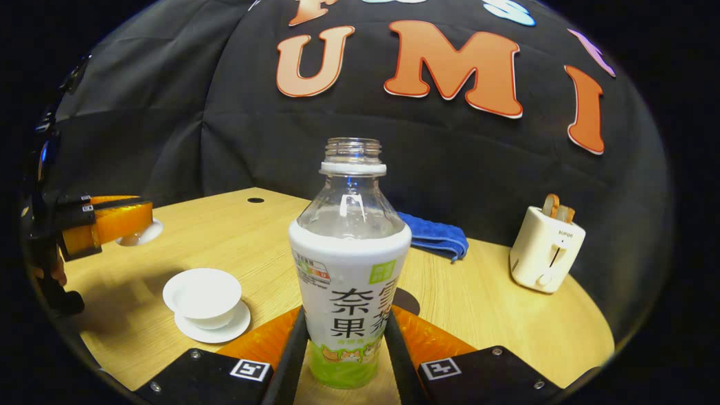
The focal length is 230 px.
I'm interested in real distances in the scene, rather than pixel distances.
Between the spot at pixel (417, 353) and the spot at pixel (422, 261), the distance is 0.347 m.
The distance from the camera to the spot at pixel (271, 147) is 0.680 m.
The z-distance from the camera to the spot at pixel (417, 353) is 0.079 m.
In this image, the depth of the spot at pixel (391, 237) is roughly 0.089 m.
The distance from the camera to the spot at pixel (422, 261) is 0.409 m.
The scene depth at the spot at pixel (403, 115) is 0.513 m.
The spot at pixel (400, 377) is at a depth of 0.070 m.
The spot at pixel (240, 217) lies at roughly 0.487 m from the camera.
